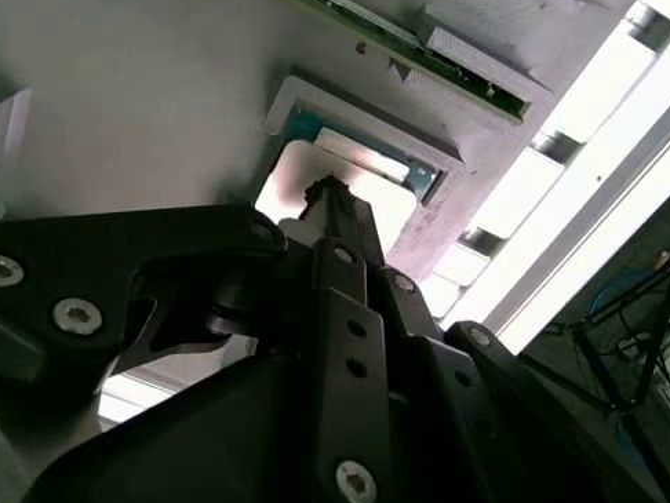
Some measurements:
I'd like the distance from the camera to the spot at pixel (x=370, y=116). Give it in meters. Approximately 0.153 metres
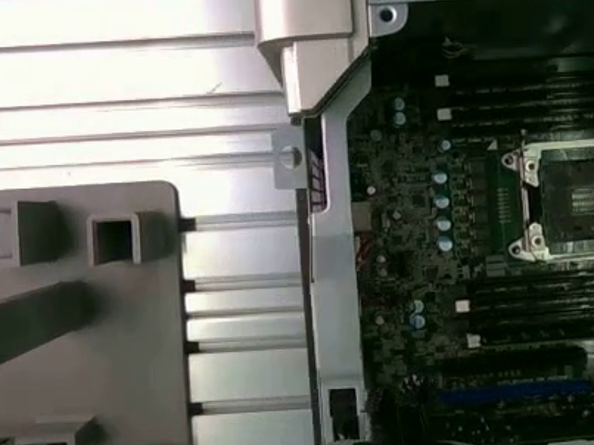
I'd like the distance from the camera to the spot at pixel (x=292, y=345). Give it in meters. Approximately 0.387 metres
